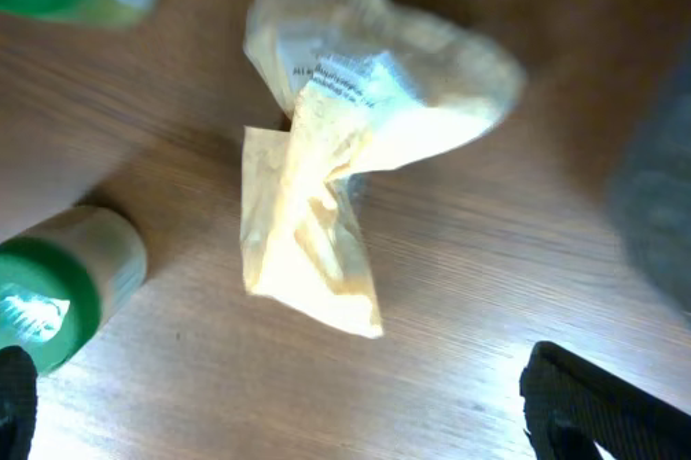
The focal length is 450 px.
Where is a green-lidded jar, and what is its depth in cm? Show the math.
Location: (39, 290)
Opposite edges: (7, 241), (97, 331)
Apparent span = sqrt((97 - 7)^2 + (331 - 241)^2) = 127 px
Physical span ≈ 6.1 cm
Distance = focal length * physical span / apparent span = 450 * 6.1 / 127 = 21.6 cm
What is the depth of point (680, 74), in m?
0.228
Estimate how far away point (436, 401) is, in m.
0.303
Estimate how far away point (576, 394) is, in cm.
7.9
